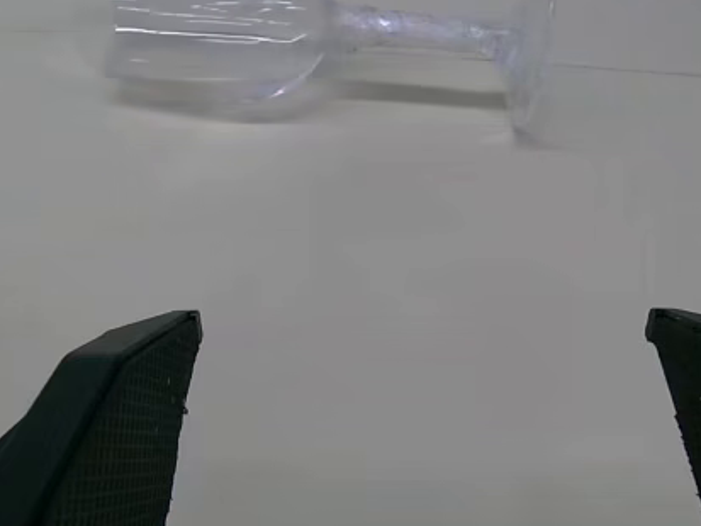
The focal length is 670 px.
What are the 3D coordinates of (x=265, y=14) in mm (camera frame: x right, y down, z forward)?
(-35, -104, 279)

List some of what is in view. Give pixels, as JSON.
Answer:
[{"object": "wine glass", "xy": [309, 24]}]

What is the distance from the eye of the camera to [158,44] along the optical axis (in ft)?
0.93

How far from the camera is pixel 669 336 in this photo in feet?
0.31

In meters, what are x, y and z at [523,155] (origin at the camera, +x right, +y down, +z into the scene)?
(0.072, -0.044, 0.275)

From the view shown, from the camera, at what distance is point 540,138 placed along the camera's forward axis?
0.930 feet

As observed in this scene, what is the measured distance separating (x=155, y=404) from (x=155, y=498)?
11mm

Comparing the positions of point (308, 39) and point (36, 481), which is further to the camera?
point (308, 39)

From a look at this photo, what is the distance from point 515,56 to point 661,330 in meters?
0.23

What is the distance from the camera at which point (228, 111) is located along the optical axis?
28.2 centimetres

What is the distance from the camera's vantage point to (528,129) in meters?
0.29

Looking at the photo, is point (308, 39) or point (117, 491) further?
point (308, 39)

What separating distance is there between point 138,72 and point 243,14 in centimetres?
5.3

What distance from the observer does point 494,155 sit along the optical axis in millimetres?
274

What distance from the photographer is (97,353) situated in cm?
7.5

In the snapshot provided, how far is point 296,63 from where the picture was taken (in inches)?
11.32

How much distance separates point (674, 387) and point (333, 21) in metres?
0.23
